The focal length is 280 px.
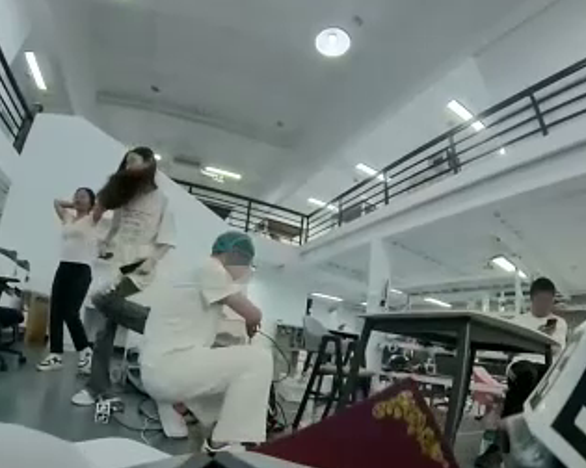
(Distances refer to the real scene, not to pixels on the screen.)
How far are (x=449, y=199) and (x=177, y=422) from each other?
13.281 ft

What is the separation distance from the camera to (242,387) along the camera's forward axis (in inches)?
37.87

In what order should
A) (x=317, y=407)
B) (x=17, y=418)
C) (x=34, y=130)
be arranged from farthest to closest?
1. (x=34, y=130)
2. (x=317, y=407)
3. (x=17, y=418)

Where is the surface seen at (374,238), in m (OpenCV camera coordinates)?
(1.365, 0.052, 4.939)

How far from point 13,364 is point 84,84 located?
6610mm

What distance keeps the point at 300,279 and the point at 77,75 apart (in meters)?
7.481

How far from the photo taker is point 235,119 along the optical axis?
7504 mm

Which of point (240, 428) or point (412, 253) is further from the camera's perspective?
point (412, 253)

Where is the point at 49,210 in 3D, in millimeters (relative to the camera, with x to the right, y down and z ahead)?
(-3415, -571, 3175)

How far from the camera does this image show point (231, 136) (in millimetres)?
8073

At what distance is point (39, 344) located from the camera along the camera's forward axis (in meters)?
2.358

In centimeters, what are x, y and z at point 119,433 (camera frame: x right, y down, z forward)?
(-73.9, 87.8, 86.9)

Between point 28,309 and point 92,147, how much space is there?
2.754 meters

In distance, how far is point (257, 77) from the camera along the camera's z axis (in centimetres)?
624.0

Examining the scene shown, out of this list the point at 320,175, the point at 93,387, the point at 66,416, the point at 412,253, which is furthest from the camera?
the point at 320,175

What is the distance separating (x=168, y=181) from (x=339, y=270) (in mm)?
4822

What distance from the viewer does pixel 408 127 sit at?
6.886 meters

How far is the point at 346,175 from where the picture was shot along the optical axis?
887.3 cm

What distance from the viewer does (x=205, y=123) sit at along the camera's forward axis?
297.84 inches

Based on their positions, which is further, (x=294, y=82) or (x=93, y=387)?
(x=294, y=82)

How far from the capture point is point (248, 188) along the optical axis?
33.986ft

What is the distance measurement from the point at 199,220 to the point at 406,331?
3828 mm

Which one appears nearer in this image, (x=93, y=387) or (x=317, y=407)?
(x=93, y=387)
